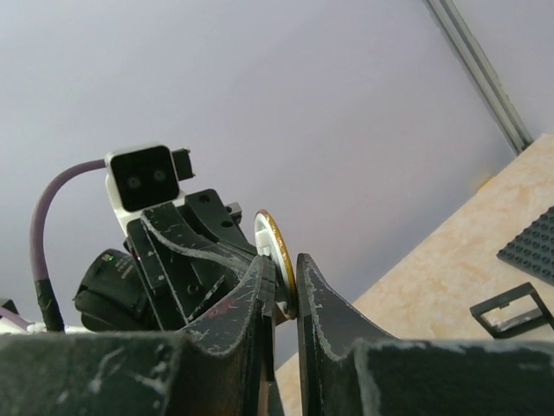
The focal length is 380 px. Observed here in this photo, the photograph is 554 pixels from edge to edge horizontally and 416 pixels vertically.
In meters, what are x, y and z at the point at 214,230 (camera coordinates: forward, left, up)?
(0.228, 0.038, -0.014)

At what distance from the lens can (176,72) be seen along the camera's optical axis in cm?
64.9

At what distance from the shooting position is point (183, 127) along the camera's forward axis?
2.188 feet

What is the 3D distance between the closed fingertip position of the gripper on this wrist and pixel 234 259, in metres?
0.051

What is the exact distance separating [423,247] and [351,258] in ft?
0.477

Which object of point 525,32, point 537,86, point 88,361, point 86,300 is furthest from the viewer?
point 537,86

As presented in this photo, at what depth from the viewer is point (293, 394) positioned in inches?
24.48

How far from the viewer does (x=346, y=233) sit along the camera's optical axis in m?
0.748

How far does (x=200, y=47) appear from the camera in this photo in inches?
25.47

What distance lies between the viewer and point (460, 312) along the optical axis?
20.18 inches

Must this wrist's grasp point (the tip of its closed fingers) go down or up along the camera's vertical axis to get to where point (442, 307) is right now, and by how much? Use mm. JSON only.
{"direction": "down", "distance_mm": 126}

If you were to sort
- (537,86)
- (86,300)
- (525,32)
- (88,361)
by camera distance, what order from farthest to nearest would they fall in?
(537,86) → (525,32) → (86,300) → (88,361)

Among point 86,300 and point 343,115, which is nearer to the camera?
point 86,300

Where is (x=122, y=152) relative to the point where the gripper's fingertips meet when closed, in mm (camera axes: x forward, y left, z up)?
(108, 108, 58)

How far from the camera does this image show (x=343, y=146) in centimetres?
71.6

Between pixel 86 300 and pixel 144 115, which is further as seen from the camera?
pixel 144 115

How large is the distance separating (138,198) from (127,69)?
46.4 cm

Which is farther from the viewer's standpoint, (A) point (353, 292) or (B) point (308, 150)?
(A) point (353, 292)

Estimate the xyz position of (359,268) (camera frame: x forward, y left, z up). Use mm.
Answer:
(766, -171, -124)

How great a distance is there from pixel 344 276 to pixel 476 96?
1.493ft

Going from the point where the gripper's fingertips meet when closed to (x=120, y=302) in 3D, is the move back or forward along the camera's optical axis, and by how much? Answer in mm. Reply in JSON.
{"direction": "forward", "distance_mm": 148}

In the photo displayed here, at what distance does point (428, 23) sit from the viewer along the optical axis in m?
0.697

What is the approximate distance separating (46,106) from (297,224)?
47.2 cm

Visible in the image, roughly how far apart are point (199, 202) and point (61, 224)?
20.59 inches

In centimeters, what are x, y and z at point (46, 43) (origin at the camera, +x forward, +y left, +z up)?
(61.2, 36.7, 26.1)

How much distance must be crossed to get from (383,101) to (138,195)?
22.61 inches

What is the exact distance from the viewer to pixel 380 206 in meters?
0.749
